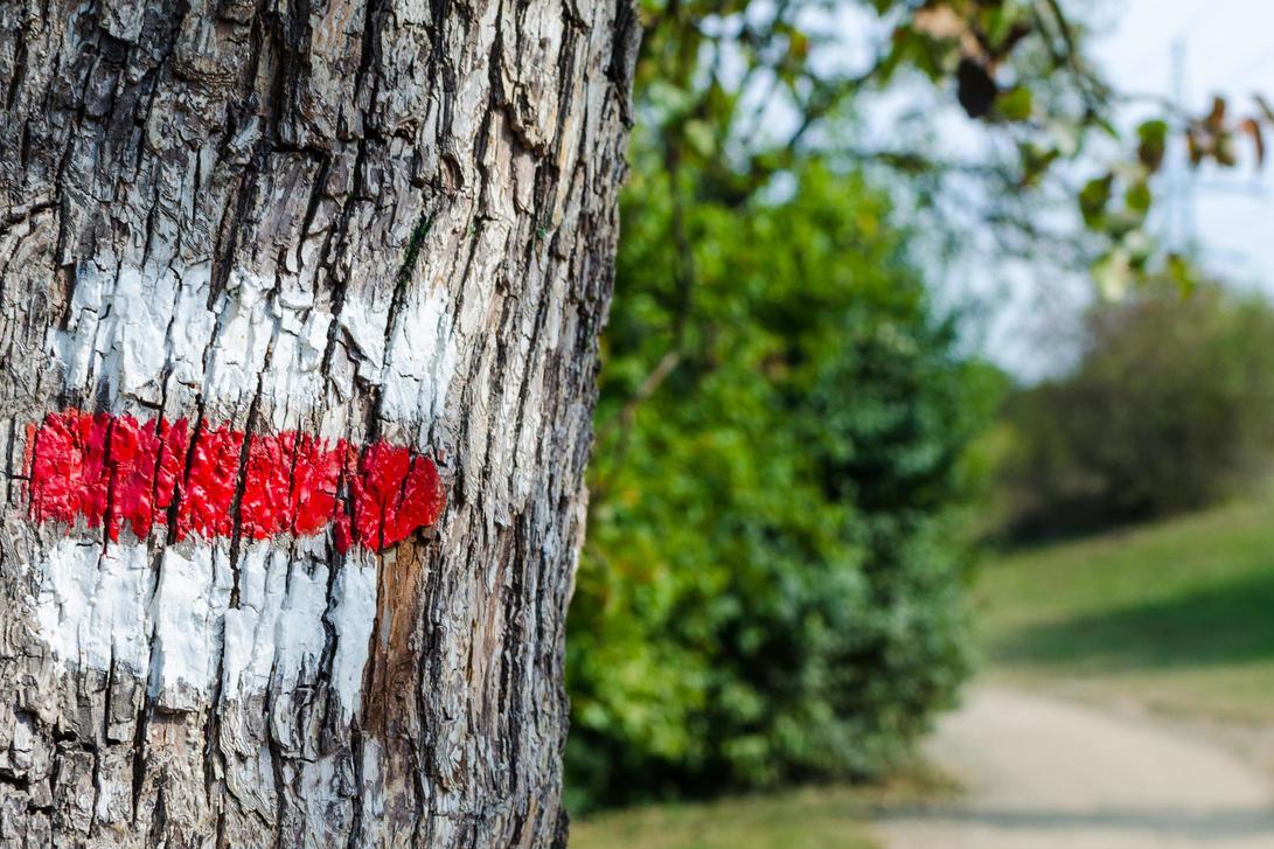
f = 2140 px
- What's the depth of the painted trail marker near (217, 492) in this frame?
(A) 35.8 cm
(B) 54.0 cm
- B
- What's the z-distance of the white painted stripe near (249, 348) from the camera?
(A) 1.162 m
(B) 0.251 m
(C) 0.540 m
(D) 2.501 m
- C
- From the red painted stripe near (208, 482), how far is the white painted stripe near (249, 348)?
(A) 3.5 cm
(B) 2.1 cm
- A
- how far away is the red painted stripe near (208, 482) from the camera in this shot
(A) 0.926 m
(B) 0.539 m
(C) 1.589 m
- B
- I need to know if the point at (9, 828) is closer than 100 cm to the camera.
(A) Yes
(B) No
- A
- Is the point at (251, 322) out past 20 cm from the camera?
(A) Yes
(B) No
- A
